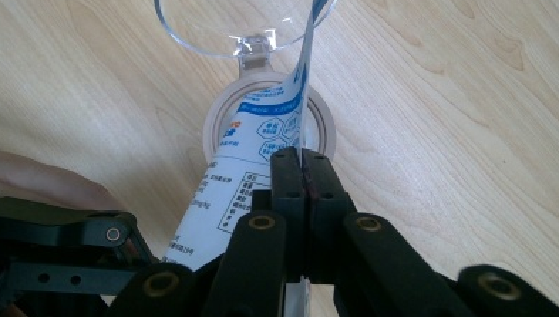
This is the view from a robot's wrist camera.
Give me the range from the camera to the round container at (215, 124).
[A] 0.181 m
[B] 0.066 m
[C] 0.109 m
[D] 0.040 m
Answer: A
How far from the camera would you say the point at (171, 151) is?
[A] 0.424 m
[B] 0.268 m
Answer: B
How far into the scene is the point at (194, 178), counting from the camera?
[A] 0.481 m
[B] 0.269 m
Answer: B
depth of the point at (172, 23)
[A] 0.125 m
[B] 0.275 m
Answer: B
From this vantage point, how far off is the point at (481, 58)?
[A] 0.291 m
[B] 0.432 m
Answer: A
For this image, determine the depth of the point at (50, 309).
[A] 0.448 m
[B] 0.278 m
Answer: B
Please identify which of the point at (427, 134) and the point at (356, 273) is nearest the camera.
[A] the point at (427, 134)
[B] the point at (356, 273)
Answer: B
